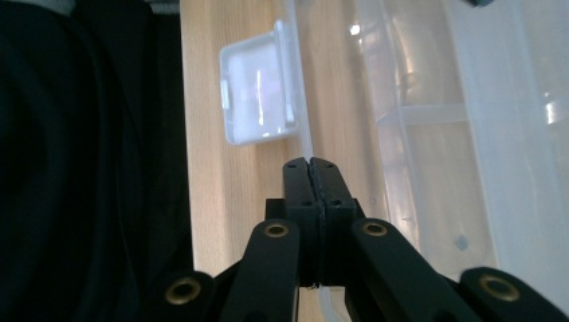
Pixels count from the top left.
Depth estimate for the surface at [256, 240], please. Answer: 2.6 inches
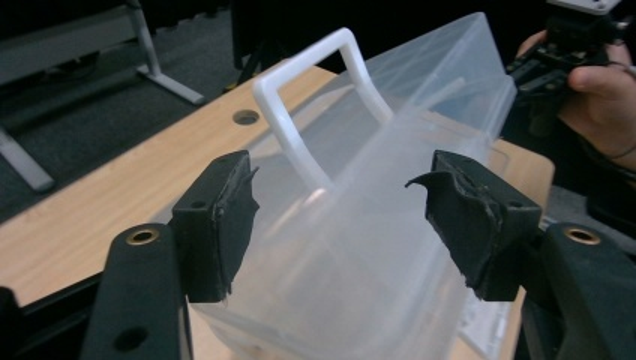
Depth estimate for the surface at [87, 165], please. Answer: 53.7 inches
